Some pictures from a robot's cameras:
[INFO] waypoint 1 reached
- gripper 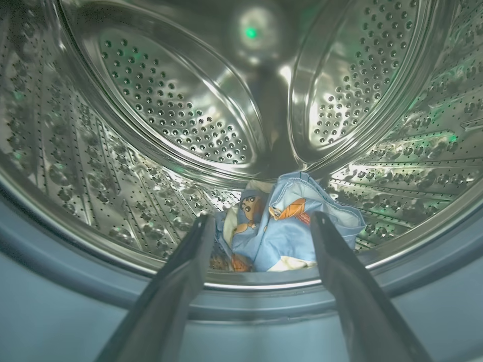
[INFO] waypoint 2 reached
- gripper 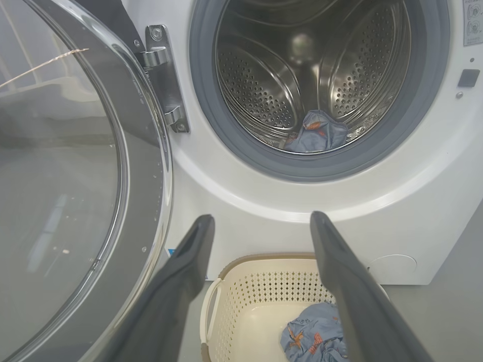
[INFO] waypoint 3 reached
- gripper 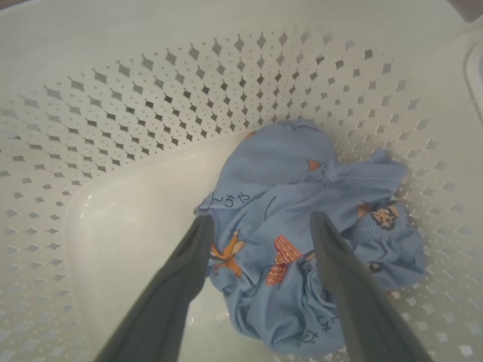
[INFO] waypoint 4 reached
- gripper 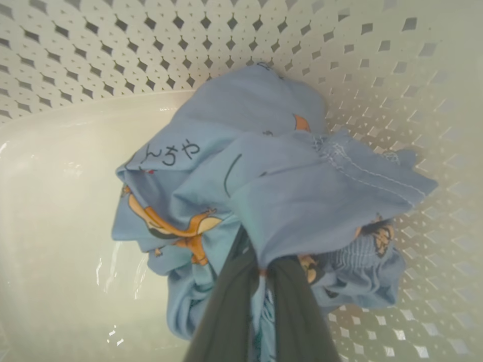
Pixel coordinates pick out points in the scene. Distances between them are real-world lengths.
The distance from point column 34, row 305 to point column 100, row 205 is 81 millimeters.
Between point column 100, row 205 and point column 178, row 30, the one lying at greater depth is point column 100, row 205.
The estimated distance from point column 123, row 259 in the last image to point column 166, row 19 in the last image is 153 millimeters.
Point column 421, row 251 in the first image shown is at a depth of 171 millimeters.
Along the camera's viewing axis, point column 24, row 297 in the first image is 135 millimeters out.
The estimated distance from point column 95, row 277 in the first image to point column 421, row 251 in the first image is 228 millimeters.
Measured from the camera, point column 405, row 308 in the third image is 161 millimeters away.
